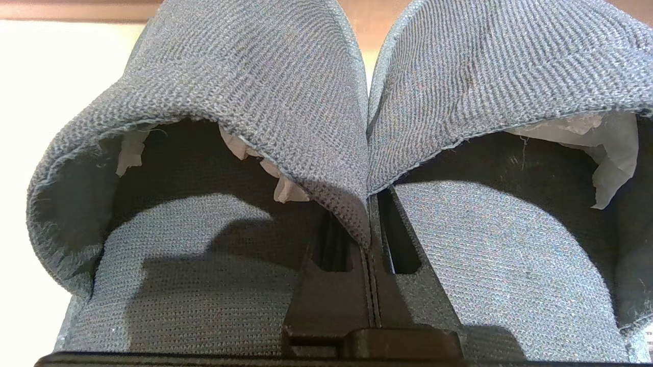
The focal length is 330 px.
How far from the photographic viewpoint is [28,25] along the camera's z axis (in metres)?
0.758
